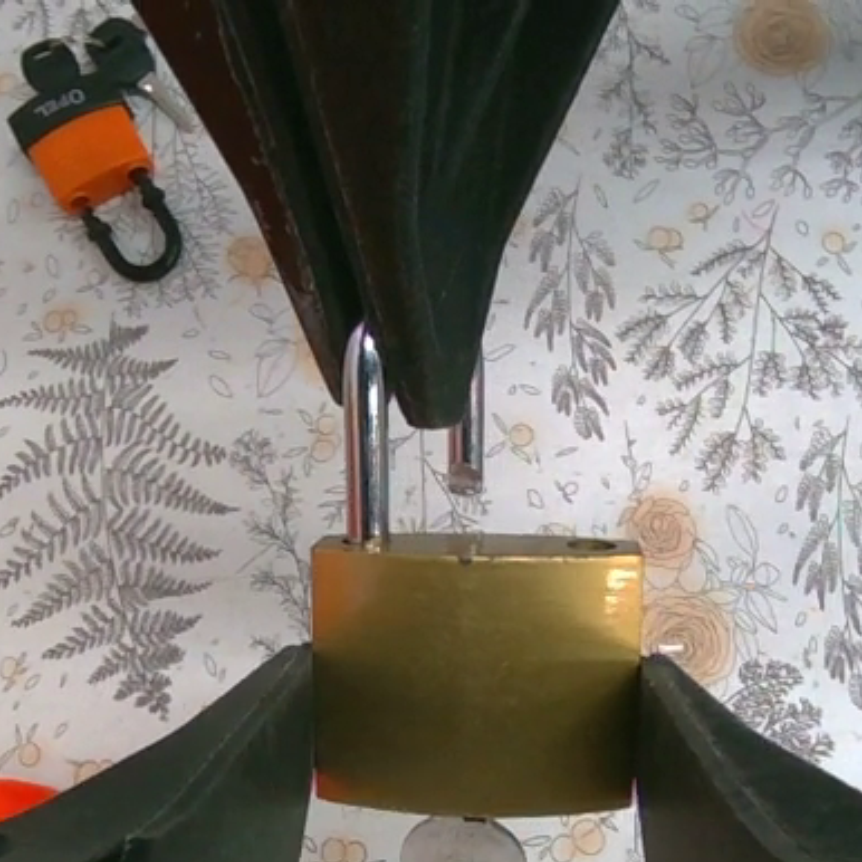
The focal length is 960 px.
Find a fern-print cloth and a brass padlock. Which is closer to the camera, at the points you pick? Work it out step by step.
Fern-print cloth: pixel (74, 508), depth ~ 37.2 cm
Brass padlock: pixel (476, 630), depth ~ 13.3 cm
Compare the depths: 13.3 < 37.2
Closer: brass padlock
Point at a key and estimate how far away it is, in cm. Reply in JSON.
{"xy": [141, 79], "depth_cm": 40.1}
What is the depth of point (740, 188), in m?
0.388
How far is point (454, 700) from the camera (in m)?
0.134
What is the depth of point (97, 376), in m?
0.382
